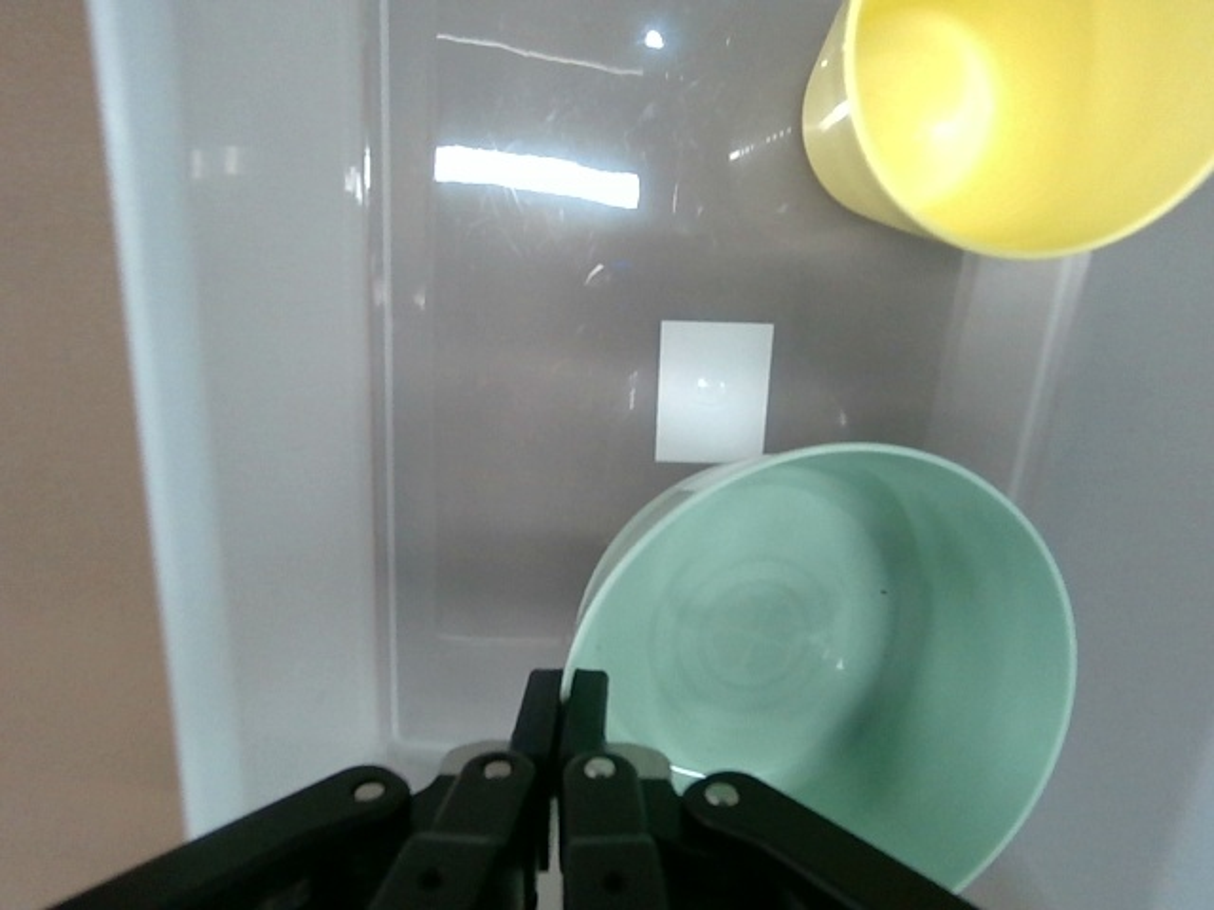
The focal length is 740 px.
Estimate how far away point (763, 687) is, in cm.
22.0
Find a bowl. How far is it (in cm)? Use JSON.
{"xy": [835, 647], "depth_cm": 21.8}
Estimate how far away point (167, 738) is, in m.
0.278
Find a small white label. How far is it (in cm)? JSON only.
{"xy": [716, 393], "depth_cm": 23.6}
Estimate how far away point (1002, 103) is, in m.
0.206
